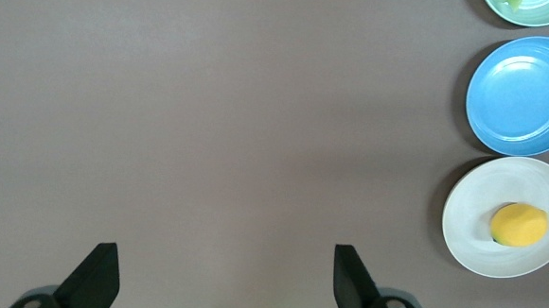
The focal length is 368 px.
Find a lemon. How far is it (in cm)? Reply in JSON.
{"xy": [519, 226], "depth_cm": 60.9}
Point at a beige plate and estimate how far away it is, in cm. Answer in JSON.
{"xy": [464, 222], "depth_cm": 65.3}
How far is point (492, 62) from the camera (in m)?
0.595
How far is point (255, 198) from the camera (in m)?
0.668
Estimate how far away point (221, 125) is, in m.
0.646
